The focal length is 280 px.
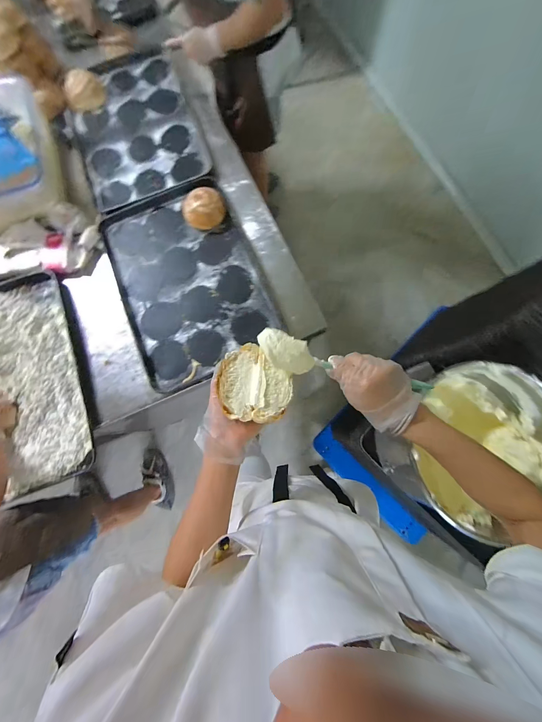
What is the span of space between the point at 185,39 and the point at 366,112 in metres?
1.66

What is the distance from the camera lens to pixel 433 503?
54.8 centimetres

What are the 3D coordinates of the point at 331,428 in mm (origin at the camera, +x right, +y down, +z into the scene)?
(279, 312, 1278)

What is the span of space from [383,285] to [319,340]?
520mm

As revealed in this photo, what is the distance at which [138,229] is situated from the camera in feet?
2.80

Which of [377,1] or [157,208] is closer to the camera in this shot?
[157,208]

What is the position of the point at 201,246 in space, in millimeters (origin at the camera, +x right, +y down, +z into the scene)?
(-210, -345, 833)

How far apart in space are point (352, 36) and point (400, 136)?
711mm

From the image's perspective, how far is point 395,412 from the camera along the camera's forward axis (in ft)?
1.26

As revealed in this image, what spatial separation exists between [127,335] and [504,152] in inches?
81.16

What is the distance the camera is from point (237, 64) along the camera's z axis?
881 millimetres

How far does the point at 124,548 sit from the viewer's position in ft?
4.13

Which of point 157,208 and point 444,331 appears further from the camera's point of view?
point 444,331

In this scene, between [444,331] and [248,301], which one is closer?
[248,301]

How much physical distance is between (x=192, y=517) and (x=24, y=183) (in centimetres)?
96.1

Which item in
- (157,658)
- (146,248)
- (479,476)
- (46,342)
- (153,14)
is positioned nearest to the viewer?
(157,658)

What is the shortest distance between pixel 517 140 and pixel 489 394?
1.54m

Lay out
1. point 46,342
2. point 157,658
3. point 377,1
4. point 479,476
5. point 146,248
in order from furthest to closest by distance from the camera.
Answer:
point 377,1, point 146,248, point 46,342, point 479,476, point 157,658

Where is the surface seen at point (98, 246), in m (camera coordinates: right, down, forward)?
(-0.515, -0.342, 0.827)

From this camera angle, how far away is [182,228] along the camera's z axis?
2.773ft

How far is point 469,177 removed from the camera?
1.67 meters

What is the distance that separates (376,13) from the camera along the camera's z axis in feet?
5.69

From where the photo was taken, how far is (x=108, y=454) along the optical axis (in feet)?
4.40
